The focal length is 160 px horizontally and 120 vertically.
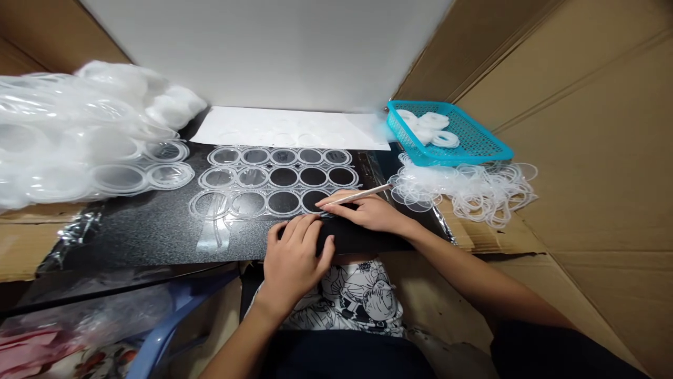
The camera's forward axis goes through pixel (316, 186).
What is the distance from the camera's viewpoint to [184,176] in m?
0.32

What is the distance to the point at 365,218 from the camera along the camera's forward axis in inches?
10.00

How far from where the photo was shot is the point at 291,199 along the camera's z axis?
315 millimetres

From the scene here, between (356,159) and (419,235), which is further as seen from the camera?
(356,159)

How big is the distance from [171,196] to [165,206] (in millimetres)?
23

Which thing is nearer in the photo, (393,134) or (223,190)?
(223,190)

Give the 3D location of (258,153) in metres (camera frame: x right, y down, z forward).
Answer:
(-0.132, -0.099, 0.373)

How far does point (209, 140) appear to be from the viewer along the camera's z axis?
37.2 cm

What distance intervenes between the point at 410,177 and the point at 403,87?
32.9cm

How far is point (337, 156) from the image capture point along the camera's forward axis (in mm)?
393

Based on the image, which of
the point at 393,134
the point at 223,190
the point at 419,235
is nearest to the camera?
the point at 419,235

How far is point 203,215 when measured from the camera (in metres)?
0.28

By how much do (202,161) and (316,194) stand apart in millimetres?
259

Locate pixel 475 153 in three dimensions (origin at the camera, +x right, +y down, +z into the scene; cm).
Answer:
(39.4, -10.7, 40.6)

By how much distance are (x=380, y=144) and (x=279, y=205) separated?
33.3 cm

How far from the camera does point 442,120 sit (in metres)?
0.47

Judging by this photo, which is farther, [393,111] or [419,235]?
[393,111]

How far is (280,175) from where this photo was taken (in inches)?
13.49

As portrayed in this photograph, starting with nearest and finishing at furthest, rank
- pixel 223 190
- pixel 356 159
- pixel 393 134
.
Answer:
pixel 223 190 < pixel 356 159 < pixel 393 134

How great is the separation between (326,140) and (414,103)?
0.983 ft

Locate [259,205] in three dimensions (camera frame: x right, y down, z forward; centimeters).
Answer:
(-10.5, 4.7, 30.3)

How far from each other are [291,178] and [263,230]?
143 mm

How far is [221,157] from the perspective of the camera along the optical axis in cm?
35.8
